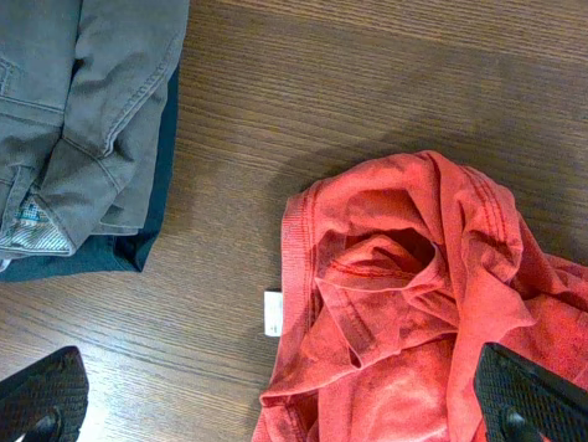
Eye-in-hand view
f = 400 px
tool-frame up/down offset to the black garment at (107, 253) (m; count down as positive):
0.056
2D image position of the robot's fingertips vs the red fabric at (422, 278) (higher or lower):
lower
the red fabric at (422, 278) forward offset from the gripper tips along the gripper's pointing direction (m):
0.134
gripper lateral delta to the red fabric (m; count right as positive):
0.084
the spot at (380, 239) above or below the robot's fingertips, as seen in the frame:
above
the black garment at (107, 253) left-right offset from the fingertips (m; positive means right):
-0.111
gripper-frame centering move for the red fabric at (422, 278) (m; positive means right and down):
0.084, 0.065
